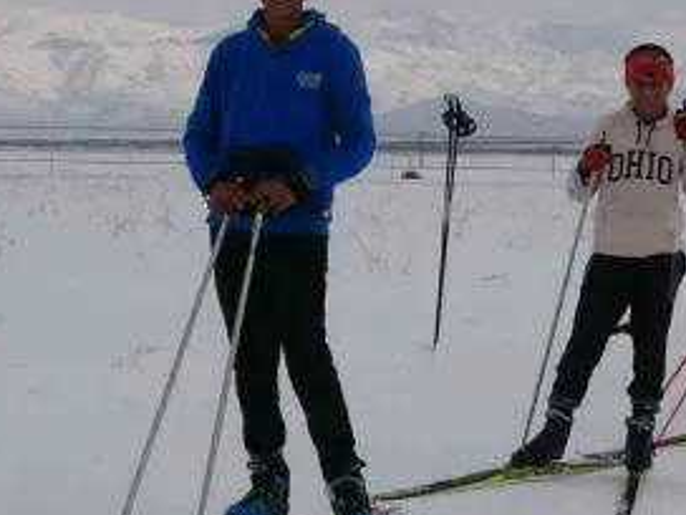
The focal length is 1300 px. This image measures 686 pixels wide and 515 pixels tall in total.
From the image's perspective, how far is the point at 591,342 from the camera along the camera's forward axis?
6.31 m

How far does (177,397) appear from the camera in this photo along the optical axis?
8.19 metres

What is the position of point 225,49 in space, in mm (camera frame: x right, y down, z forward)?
(-446, -800, 5003)

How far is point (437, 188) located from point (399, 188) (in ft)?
3.68

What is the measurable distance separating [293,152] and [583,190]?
82.6 inches

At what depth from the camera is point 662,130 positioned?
6258 mm

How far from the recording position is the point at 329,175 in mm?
4750

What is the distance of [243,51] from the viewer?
4.88 metres

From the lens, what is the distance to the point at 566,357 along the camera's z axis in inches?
253

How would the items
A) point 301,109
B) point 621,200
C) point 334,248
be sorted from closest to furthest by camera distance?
point 301,109
point 621,200
point 334,248

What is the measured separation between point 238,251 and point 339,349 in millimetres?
5270

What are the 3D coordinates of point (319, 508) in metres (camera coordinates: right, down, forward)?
(-0.10, 1.12, 5.91)

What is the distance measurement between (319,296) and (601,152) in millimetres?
2012

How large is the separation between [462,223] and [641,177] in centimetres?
1272

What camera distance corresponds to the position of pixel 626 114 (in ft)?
20.9

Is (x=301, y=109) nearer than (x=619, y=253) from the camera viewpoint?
Yes

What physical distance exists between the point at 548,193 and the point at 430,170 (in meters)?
8.55

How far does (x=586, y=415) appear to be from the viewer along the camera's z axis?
8432 mm

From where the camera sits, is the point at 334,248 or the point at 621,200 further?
the point at 334,248

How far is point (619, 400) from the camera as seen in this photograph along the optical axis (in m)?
8.95

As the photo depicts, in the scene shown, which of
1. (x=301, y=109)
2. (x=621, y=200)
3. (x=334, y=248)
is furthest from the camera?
(x=334, y=248)

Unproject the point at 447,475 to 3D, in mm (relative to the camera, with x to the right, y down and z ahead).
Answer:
(552, 1135, 6803)
